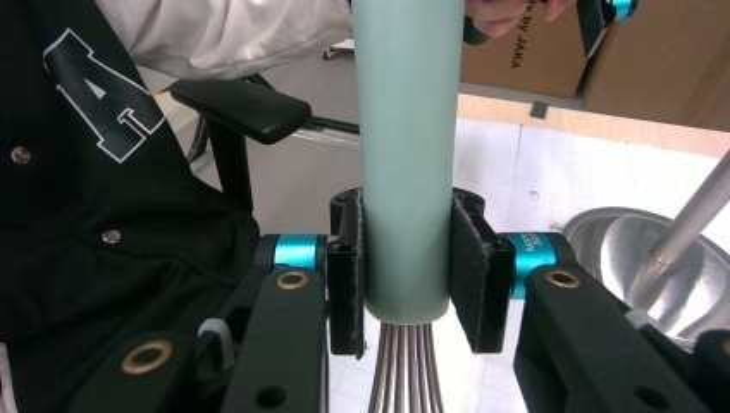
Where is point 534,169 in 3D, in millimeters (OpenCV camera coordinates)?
(197, -42, 432)

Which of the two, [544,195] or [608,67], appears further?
[608,67]

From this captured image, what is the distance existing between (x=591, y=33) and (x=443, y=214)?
17.8 centimetres

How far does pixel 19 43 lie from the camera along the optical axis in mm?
310

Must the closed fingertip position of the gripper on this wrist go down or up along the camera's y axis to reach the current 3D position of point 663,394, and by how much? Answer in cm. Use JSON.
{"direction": "down", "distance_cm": 1.7}

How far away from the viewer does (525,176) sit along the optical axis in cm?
42.4

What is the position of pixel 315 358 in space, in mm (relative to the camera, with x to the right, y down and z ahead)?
(-7, 22, 52)

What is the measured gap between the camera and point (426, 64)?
7.7 cm

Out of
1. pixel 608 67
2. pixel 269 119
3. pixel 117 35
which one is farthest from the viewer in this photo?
pixel 608 67

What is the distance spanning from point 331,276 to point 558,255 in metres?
0.05

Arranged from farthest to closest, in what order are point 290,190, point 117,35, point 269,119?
1. point 290,190
2. point 269,119
3. point 117,35

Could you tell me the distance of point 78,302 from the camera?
0.32m

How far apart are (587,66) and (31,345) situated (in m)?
2.51

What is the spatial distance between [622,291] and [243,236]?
41.1 centimetres

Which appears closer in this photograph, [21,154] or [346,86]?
[21,154]

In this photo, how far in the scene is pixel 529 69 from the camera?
6.928ft

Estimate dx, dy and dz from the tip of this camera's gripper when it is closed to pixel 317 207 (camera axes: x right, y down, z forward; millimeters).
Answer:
(-185, -1, 1293)

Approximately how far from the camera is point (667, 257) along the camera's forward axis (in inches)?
11.82

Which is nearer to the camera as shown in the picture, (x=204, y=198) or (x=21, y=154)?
(x=21, y=154)

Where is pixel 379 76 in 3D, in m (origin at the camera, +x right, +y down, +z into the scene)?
(0.003, -0.027, 0.079)

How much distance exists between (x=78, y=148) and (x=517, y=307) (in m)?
0.42

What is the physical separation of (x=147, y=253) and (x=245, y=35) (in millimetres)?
255

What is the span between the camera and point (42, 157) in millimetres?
330

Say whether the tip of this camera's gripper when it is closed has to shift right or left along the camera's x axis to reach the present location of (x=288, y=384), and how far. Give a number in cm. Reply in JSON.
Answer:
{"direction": "left", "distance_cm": 1.9}

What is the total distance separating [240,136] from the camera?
23.45 inches

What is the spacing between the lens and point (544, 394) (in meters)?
0.07

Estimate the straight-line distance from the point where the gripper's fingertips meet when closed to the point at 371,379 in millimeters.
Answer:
190
